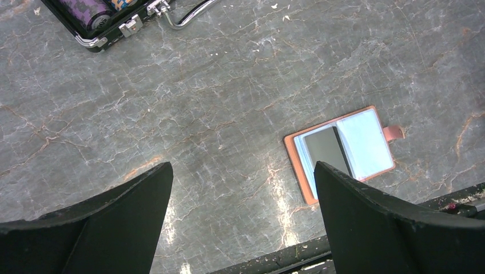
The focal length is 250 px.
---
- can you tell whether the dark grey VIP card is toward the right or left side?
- right
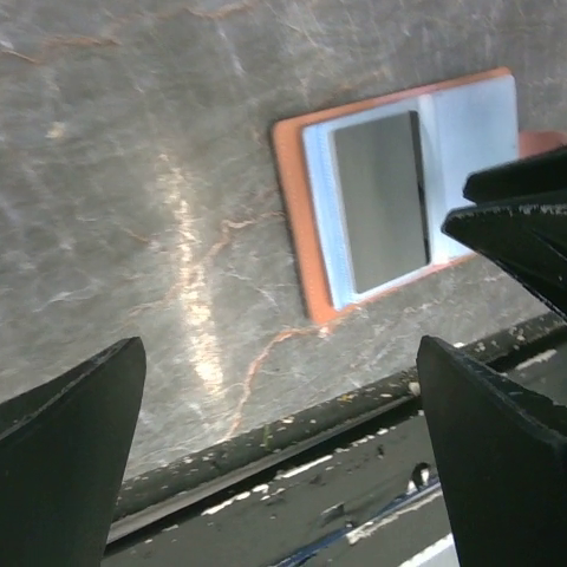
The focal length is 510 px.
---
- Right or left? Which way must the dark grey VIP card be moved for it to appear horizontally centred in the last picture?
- left
